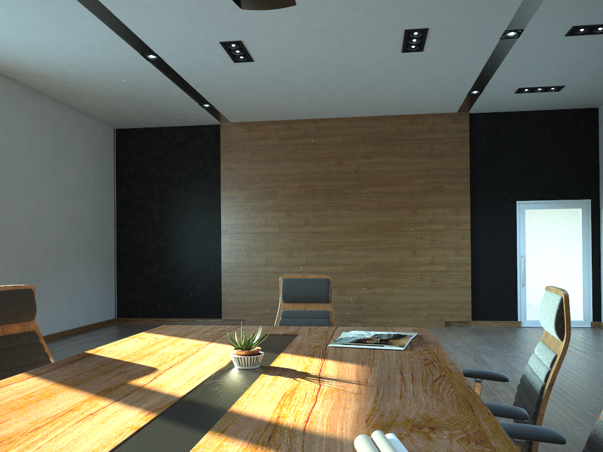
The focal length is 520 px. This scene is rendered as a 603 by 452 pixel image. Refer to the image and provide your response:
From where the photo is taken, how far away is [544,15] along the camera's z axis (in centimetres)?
548

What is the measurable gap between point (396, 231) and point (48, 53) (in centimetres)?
588

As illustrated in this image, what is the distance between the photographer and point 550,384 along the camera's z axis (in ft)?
6.72

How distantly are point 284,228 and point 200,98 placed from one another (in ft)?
8.76

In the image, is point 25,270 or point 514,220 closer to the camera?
point 25,270

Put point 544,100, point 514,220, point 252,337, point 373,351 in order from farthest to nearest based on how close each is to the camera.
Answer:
point 514,220 → point 544,100 → point 373,351 → point 252,337

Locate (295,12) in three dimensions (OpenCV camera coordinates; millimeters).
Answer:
(-62, -2146, 5367)

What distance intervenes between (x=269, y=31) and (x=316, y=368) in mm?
4567

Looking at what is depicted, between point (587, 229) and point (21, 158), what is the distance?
352 inches

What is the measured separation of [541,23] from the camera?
18.7 ft

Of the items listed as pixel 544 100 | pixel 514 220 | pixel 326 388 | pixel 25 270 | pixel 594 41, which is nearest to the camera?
pixel 326 388

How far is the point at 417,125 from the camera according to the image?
924cm

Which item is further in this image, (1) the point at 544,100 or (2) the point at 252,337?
(1) the point at 544,100

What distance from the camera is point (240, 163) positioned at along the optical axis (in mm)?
9641

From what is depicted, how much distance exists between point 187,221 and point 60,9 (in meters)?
5.00

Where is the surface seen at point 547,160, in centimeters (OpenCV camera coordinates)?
(421, -112, 900)

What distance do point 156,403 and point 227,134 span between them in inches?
330

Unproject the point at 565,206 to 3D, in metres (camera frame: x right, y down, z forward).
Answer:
(4.49, -0.33, 8.93)

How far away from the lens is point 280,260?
372 inches

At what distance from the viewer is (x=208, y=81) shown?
743cm

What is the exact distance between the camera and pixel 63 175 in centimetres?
842

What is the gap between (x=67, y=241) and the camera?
8.45m

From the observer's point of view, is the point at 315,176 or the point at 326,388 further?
the point at 315,176
